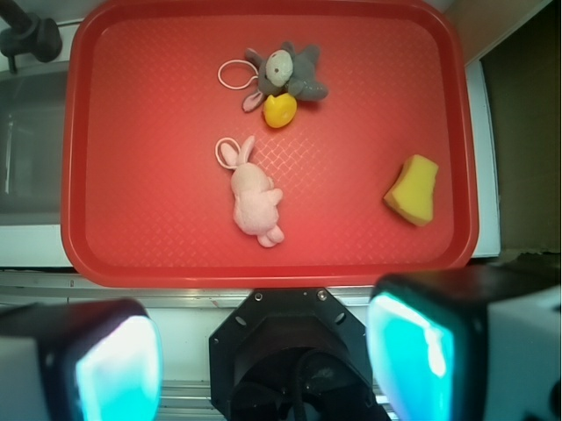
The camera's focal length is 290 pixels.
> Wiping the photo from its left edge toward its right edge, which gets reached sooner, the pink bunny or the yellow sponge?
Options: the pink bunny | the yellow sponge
the pink bunny
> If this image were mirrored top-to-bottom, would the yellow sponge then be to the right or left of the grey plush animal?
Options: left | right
right
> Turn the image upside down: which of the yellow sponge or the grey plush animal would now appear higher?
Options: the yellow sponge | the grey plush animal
the yellow sponge
